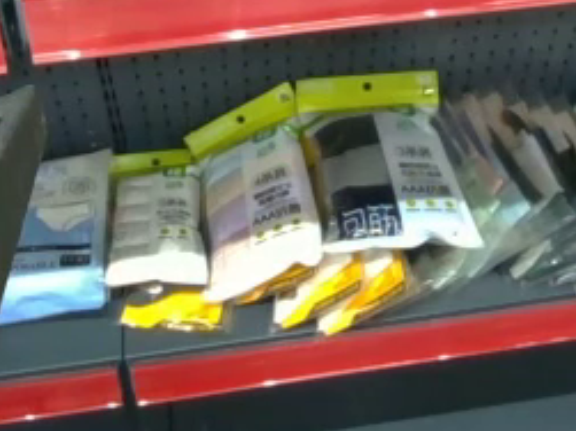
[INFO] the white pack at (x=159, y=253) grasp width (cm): 8.5
